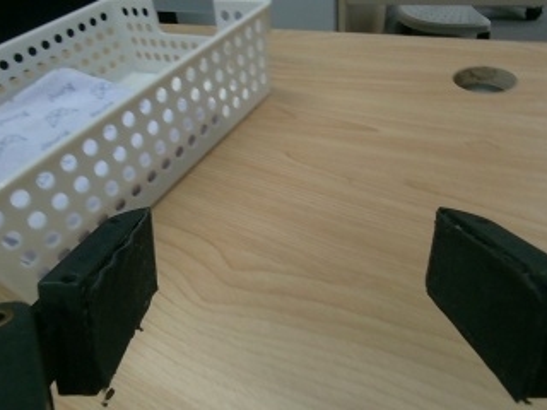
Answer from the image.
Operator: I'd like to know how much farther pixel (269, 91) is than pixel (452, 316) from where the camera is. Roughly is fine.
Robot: 258 mm
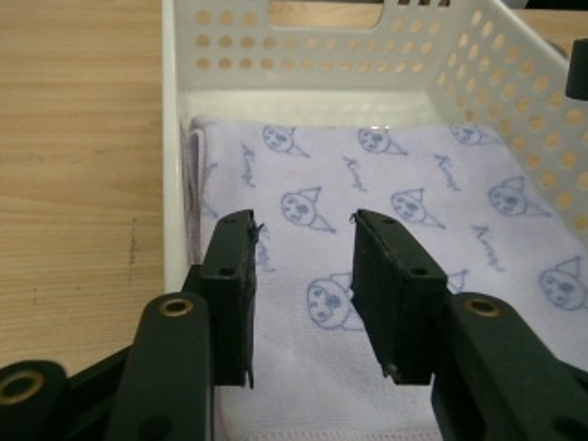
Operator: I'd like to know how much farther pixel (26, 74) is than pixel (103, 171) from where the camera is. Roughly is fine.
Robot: 41 mm
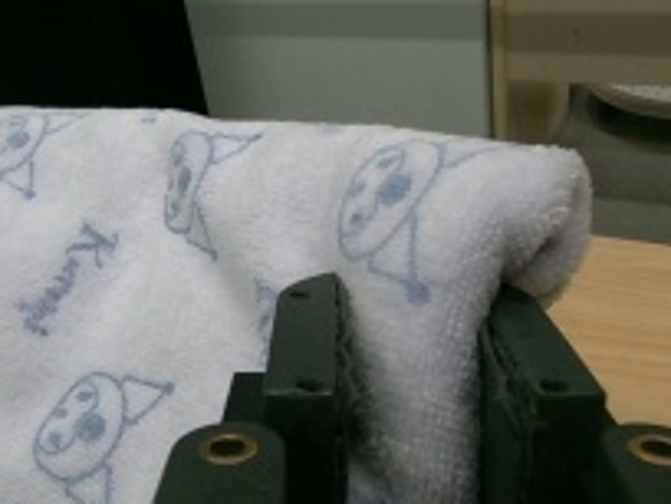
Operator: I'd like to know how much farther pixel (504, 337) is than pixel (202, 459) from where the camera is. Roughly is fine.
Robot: 21 mm
